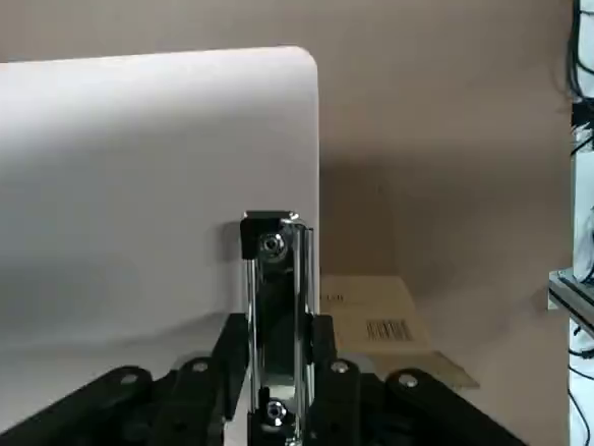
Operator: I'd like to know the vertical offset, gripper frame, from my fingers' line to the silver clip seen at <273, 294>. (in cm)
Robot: Up by 2.0 cm
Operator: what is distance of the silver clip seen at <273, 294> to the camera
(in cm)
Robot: 14.4 cm
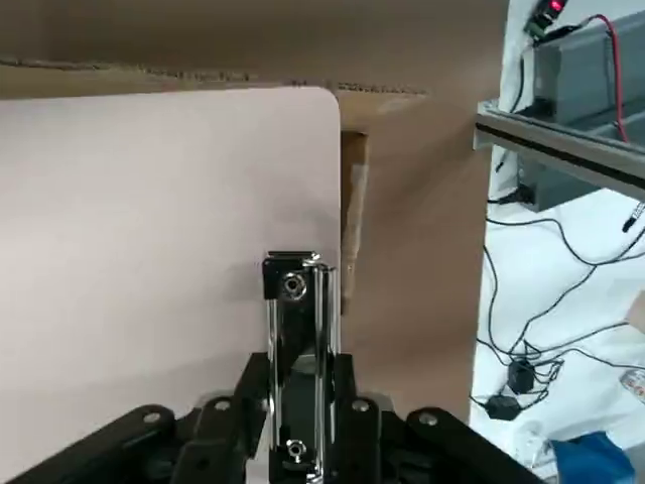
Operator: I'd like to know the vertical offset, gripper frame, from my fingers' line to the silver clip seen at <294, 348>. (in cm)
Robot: Up by 1.5 cm
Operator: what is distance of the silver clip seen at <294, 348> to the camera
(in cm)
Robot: 14.5 cm
